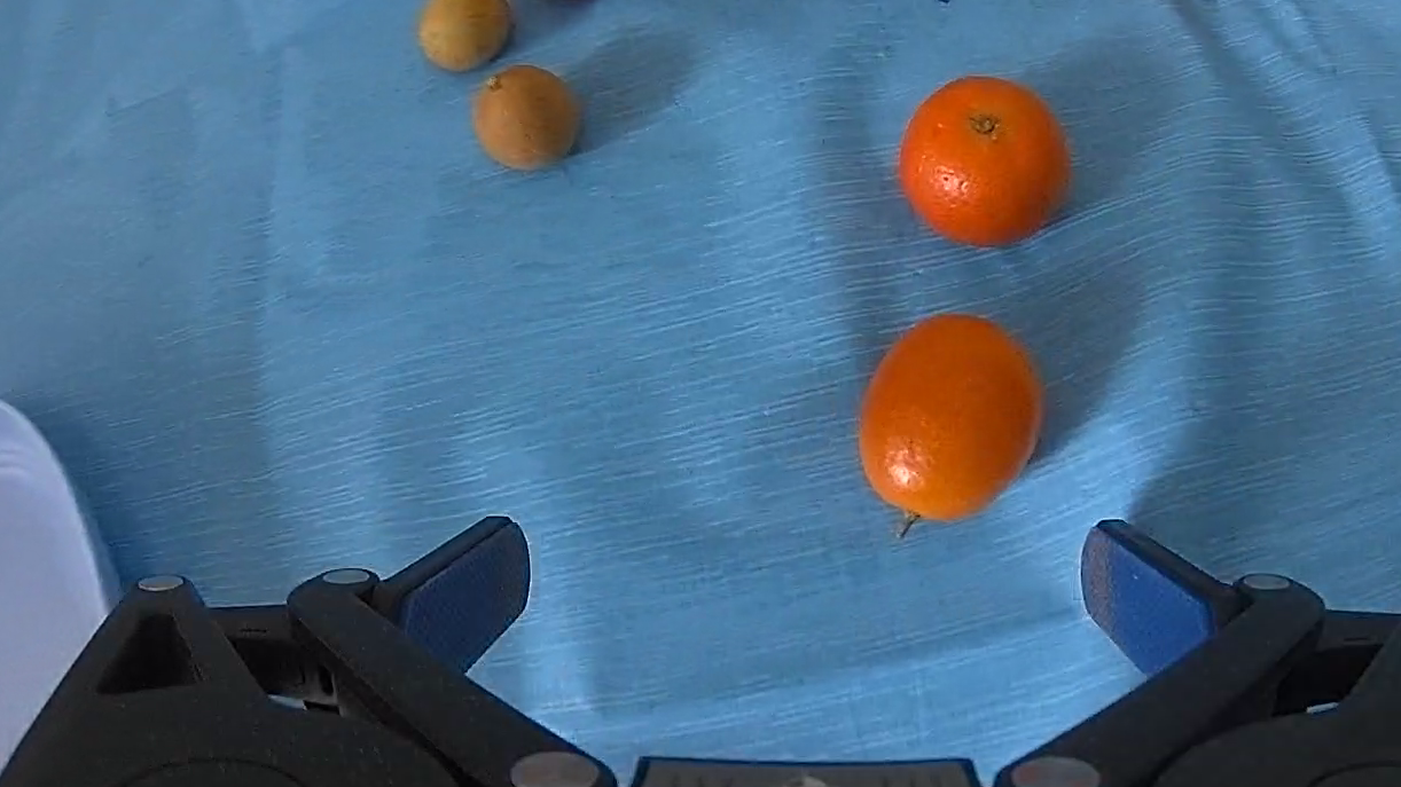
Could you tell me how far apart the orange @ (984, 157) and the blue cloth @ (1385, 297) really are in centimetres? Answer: 10.9 centimetres
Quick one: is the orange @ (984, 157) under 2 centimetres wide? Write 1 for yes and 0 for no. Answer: 0
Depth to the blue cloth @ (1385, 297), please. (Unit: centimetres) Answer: 17.5 centimetres
